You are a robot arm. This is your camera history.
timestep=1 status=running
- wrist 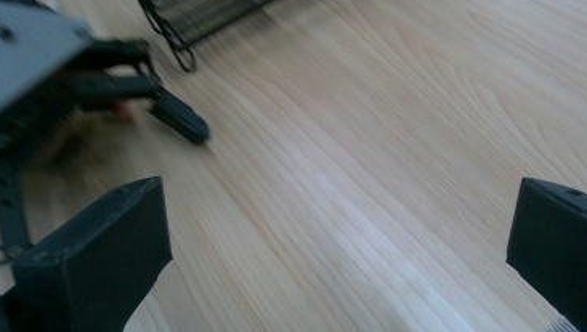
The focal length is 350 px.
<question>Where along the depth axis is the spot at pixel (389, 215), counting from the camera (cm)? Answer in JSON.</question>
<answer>{"value_cm": 19.4}</answer>
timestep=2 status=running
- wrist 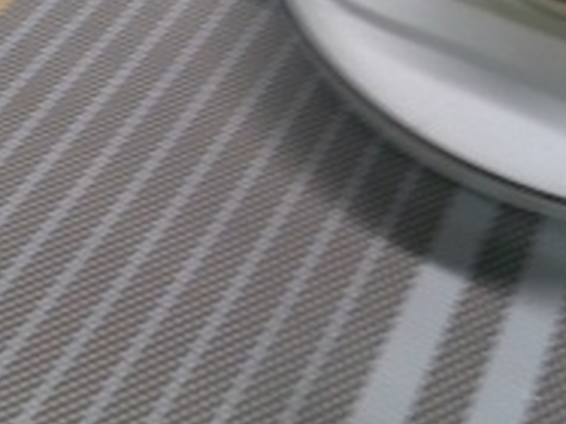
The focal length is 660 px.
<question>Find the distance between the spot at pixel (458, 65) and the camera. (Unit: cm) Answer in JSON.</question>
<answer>{"value_cm": 19.4}</answer>
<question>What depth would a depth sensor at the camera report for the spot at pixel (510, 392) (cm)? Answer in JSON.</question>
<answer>{"value_cm": 15.6}</answer>
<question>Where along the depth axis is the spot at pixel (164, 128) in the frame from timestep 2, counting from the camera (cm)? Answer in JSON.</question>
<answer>{"value_cm": 18.4}</answer>
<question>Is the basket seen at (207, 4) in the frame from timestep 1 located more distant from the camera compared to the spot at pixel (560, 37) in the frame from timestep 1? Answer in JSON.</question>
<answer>{"value": true}</answer>
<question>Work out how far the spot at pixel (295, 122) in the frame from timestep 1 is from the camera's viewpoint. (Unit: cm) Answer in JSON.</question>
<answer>{"value_cm": 23.8}</answer>
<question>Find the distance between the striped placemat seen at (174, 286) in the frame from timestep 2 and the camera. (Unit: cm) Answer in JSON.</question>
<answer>{"value_cm": 16.1}</answer>
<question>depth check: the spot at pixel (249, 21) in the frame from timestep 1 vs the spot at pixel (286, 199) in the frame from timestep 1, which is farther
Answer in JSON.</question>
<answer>{"value": "spot at pixel (249, 21) in the frame from timestep 1"}</answer>
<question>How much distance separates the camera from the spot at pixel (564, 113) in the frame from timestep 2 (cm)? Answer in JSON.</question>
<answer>{"value_cm": 18.8}</answer>
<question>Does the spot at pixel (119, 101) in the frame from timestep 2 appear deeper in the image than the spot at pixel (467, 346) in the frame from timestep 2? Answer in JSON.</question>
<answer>{"value": true}</answer>
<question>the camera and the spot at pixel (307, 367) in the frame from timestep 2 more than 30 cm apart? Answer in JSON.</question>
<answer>{"value": false}</answer>
